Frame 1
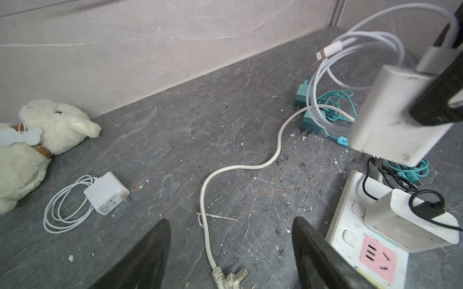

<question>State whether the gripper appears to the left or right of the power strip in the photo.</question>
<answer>left</answer>
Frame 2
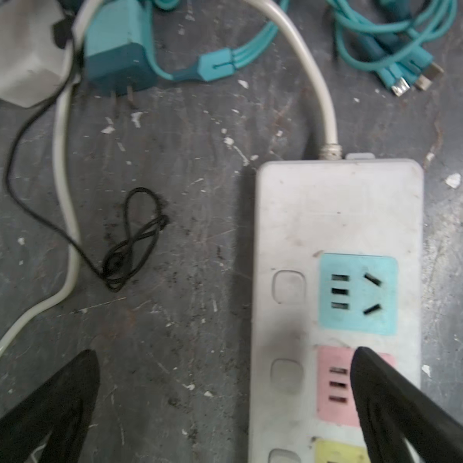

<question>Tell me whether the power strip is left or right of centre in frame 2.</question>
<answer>right</answer>
